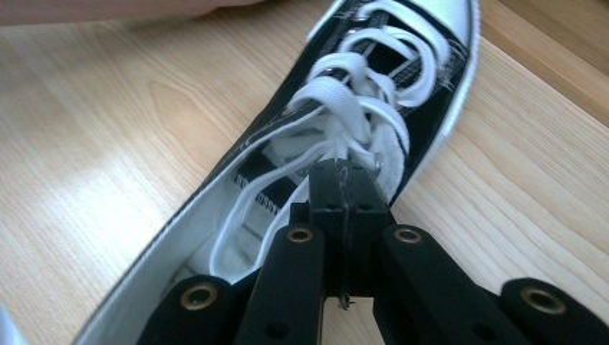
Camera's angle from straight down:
17°
